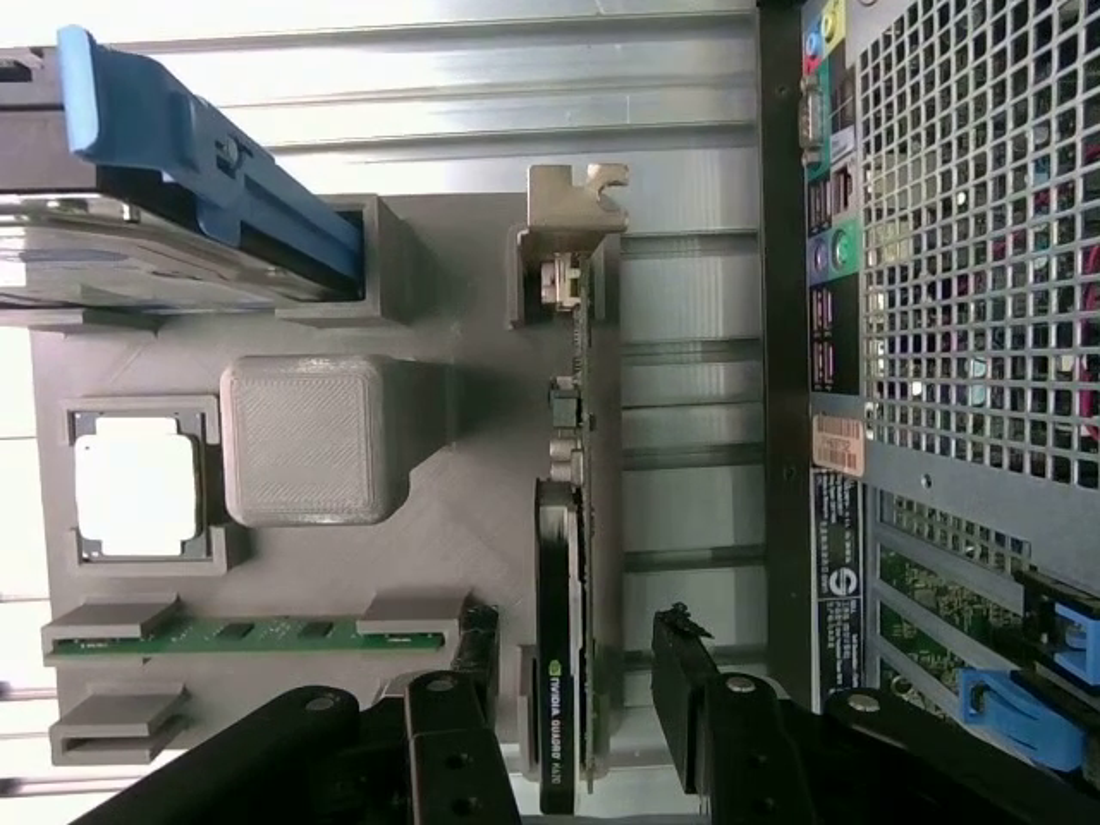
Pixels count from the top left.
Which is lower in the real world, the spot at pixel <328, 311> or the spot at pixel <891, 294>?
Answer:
It's the spot at pixel <328, 311>.
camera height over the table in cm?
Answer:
It's 25.8 cm up.
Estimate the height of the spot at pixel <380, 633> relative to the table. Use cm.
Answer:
It's 2.8 cm up.
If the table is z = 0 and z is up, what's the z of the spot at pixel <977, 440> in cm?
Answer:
It's 11.0 cm up.
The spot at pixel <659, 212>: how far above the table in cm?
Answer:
Its height is 0.0 cm.
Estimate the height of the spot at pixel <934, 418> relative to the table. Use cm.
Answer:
Its height is 9.0 cm.
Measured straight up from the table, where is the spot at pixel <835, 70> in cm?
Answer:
It's 4.3 cm up.
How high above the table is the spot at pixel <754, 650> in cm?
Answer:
Its height is 0.0 cm.
